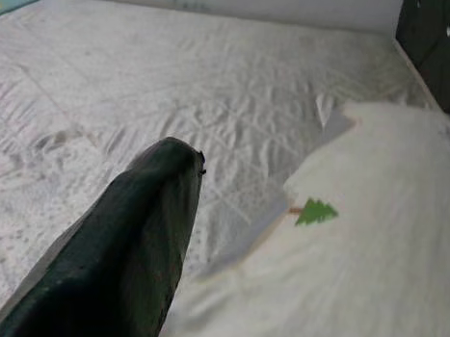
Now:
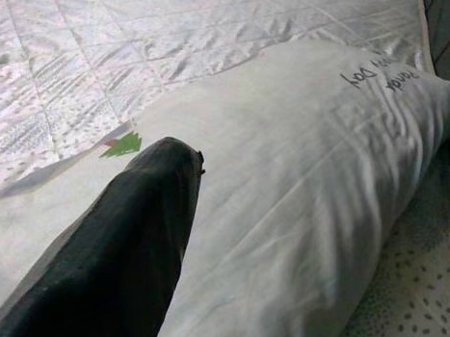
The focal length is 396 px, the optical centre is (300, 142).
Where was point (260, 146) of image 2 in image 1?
[434, 199]
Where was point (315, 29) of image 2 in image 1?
[334, 87]
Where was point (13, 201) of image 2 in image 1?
[229, 277]
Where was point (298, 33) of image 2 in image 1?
[321, 92]
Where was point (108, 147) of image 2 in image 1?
[297, 216]
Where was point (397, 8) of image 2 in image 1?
[390, 65]
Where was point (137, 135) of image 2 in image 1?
[320, 202]
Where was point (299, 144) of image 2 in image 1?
out of view
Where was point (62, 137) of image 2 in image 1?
hidden
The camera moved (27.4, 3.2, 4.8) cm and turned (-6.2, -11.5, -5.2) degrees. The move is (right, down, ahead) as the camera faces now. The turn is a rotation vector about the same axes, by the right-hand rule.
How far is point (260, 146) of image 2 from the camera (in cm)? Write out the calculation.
Same point in image 1: (434, 199)
Lens distortion: small
Corrected for the turn = (434, 199) rotated by (6.2, 11.5, 5.2) degrees = (524, 176)
Shift in x = 524 − 260 = 264 px
Pixels from centre = 524 − 300 = 224 px
Depth = (focal length × move right − pixels from centre × move ahead) / shift = (396 × 27.4 − 224 × 4.8) / 264 = (10850.4 − 1075.2) / 264 = 9775.2 / 264 = 37.0 cm
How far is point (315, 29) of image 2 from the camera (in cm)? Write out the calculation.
Same point in image 1: (334, 87)
Lens distortion: small
Corrected for the turn = (334, 87) rotated by (6.2, 11.5, 5.2) degrees = (426, 47)
Shift in x = 426 − 315 = 111 px
Pixels from centre = 426 − 300 = 126 px
Depth = (focal length × move right − pixels from centre × move ahead) / shift = (396 × 27.4 − 126 × 4.8) / 111 = (10850.4 − 604.8) / 111 = 10245.6 / 111 = 92.3 cm
